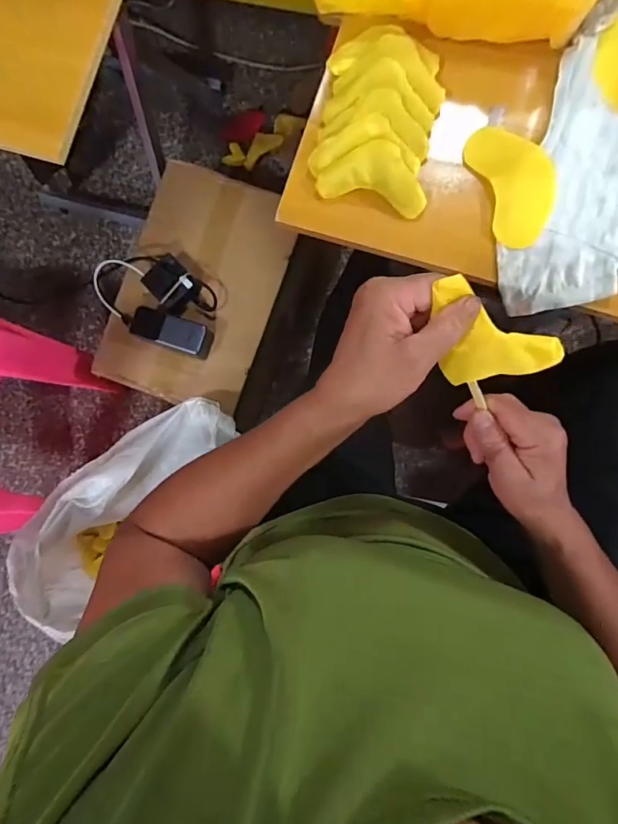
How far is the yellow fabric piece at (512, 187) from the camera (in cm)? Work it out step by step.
Opposite edges: (486, 127), (534, 244)
True span ≈ 12.1 cm
Apparent span = √((534 - 486)² + (244 - 127)²) = 126 px
Focal length ≈ 450 px
Distance = focal length × true span / apparent span = 450 × 12.1 / 126 = 43.2 cm
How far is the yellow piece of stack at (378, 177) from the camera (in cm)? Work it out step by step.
Opposite edges: (316, 170), (426, 199)
True span ≈ 11.1 cm
Apparent span = √((426 - 316)² + (199 - 170)²) = 114 px
Distance = focal length × true span / apparent span = 450 × 11.1 / 114 = 43.8 cm
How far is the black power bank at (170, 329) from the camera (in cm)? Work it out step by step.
Opposite edges: (131, 318), (211, 345)
True span ≈ 14.5 cm
Apparent span = √((211 - 131)² + (345 - 318)²) = 84 px
Distance = focal length × true span / apparent span = 450 × 14.5 / 84 = 77.7 cm
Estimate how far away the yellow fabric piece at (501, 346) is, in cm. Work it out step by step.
Opposite edges: (440, 360), (562, 360)
True span ≈ 7.9 cm
Apparent span = 562 - 440 = 122 px
Distance = focal length × true span / apparent span = 450 × 7.9 / 122 = 29.1 cm
